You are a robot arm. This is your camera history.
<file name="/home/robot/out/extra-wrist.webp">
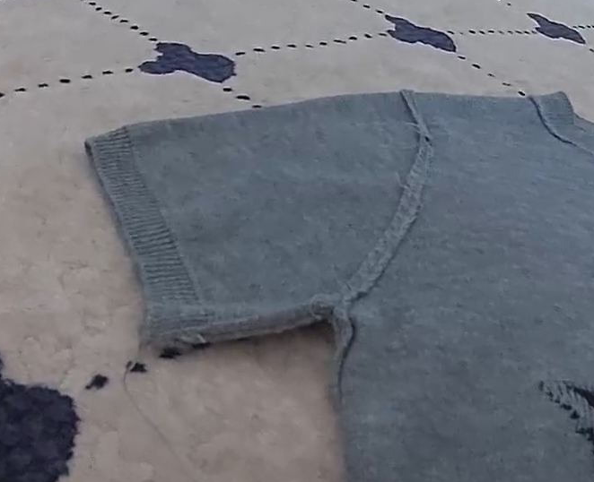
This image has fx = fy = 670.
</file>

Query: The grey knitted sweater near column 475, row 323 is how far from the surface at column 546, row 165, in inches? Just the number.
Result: 6.5
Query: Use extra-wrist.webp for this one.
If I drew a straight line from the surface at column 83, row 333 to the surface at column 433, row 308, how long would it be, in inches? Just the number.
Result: 5.0
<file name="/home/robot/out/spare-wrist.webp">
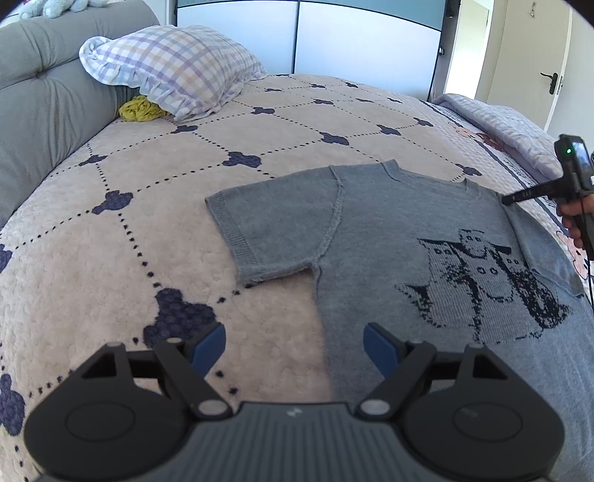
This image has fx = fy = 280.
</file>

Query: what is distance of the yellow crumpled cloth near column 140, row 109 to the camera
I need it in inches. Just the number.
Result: 21.7
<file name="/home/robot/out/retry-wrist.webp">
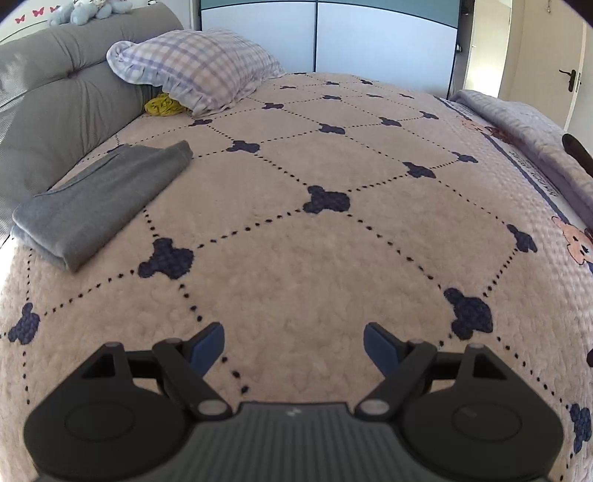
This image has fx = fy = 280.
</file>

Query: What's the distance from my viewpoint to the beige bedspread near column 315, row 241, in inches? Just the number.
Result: 11.5
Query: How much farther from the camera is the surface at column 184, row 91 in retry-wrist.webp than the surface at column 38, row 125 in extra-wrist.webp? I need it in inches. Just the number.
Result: 10.3
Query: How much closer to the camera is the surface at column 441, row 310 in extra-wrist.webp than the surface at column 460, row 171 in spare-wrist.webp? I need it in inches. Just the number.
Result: 10.0
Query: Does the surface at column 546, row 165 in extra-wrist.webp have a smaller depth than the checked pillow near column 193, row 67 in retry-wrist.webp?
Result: yes
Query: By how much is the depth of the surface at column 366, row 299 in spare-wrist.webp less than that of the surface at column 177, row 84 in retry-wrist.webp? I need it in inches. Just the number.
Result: 14.6
